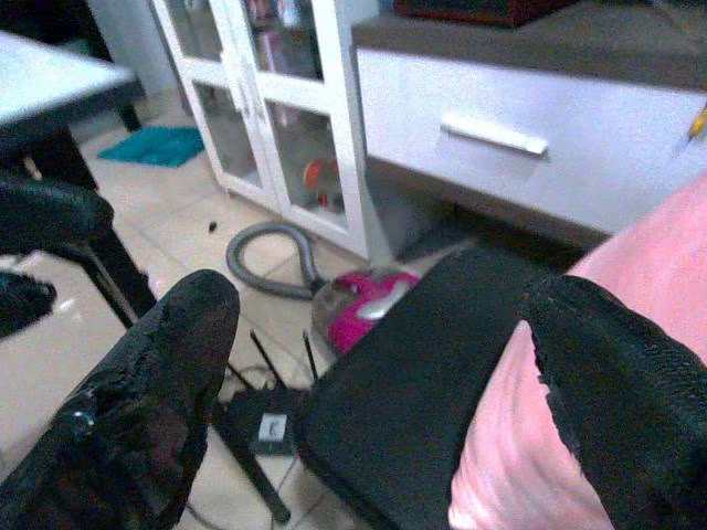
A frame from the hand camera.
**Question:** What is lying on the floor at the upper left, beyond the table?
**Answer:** A teal mat

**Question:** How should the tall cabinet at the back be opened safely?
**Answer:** Pull its door handles gently, since the doors have glass panes.

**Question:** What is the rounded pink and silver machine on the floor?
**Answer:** A vacuum cleaner

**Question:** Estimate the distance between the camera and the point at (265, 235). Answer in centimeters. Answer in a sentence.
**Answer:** The distance between the lens and the point at (265, 235) is 126.0 cm.

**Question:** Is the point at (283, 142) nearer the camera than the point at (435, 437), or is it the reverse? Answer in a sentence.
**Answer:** Weighing the point at (283, 142) against the point at (435, 437) for camera distance, the nearer is the point at (435, 437).

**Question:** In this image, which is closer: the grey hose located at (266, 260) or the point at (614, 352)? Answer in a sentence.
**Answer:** Between the grey hose located at (266, 260) and the point at (614, 352), the one closer to the camera is the point at (614, 352).

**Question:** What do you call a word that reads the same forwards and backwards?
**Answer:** A palindrome

